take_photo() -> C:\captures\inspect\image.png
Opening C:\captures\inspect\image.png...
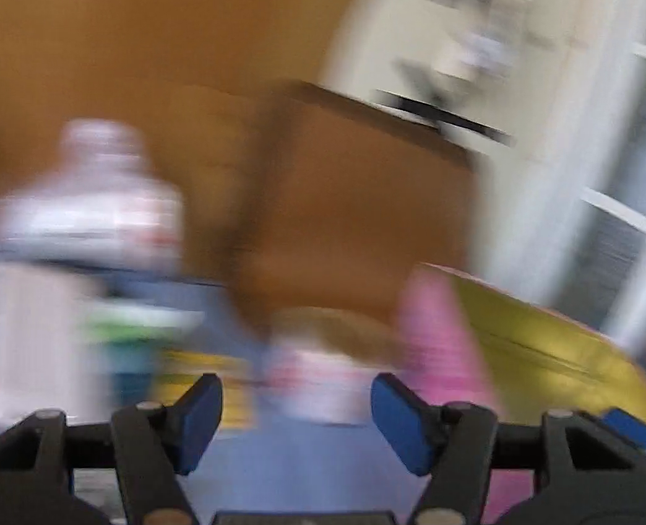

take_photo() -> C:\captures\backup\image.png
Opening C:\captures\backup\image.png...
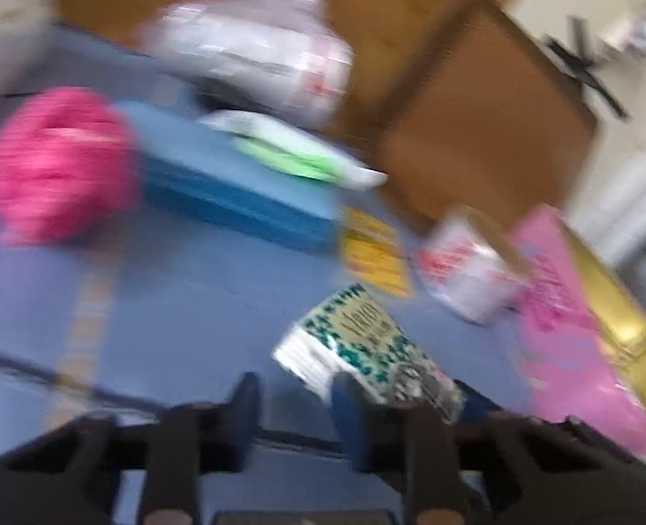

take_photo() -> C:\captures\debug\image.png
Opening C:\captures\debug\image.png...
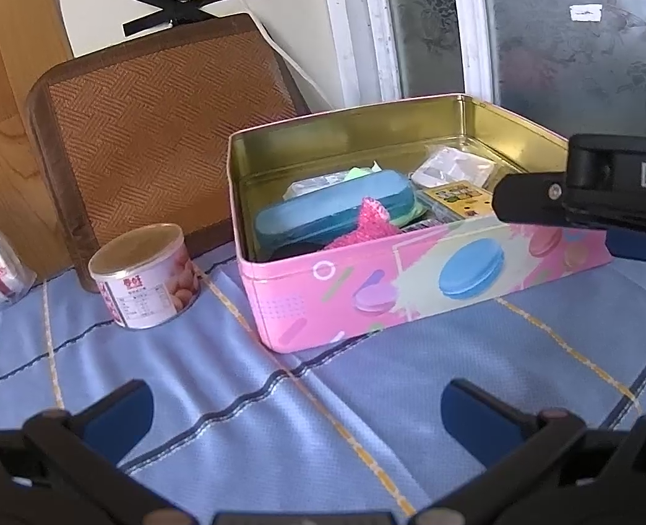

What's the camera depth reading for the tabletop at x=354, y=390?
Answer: The distance from the camera to the tabletop at x=354, y=390 is 26.0 cm.
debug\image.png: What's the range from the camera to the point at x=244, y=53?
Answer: The depth at the point at x=244, y=53 is 57.1 cm.
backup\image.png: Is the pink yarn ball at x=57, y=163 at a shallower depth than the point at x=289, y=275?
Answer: yes
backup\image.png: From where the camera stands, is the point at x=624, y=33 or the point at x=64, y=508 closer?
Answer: Looking at the point at x=624, y=33 and the point at x=64, y=508, the camera sits closer to the point at x=64, y=508.
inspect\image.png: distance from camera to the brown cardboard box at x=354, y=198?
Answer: The distance between the camera and the brown cardboard box at x=354, y=198 comes out to 53.7 cm.
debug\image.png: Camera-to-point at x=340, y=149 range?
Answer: The point at x=340, y=149 appears at a camera distance of 54.2 cm.
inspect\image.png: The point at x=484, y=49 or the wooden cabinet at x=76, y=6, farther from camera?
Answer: Comparing the wooden cabinet at x=76, y=6 and the point at x=484, y=49, the more distant object is the point at x=484, y=49.
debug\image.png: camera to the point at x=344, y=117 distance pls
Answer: The z-distance from the camera to the point at x=344, y=117 is 52.5 cm.
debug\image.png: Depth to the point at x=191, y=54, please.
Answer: The distance from the camera to the point at x=191, y=54 is 53.0 cm.
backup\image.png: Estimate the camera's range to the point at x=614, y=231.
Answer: By my estimate, the point at x=614, y=231 is 70.6 cm from the camera.
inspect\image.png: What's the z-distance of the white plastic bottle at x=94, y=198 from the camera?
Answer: The depth at the white plastic bottle at x=94, y=198 is 37.6 cm.
